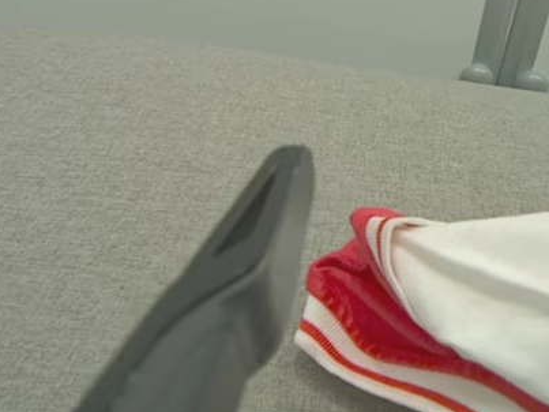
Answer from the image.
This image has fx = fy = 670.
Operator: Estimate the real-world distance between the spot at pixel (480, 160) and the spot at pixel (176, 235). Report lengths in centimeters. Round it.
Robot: About 15 cm.
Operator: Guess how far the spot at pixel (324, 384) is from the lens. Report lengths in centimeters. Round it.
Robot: About 23 cm.
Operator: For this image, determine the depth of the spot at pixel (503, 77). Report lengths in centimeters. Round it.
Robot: About 73 cm.
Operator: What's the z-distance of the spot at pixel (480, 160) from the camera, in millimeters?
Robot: About 330 mm.
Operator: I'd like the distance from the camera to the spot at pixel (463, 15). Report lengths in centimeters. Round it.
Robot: About 70 cm.
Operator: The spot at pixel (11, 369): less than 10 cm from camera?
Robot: No.
